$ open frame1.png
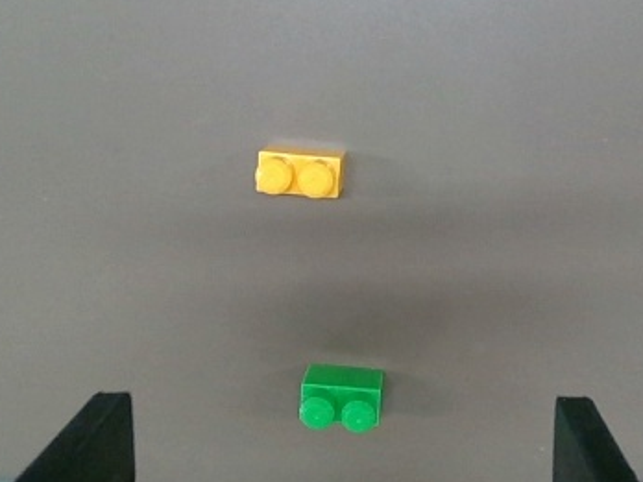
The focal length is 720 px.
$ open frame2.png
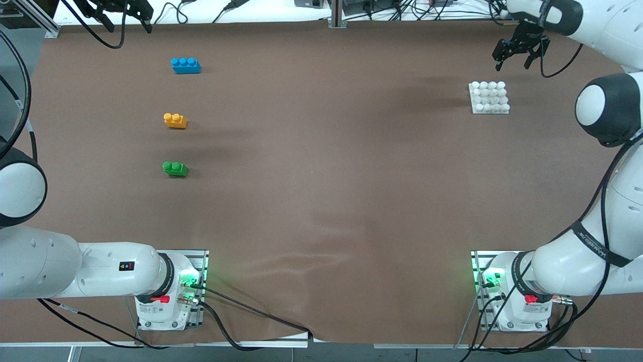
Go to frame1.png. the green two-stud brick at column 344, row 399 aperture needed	0.045 m.
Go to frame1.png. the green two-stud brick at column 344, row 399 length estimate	0.065 m.
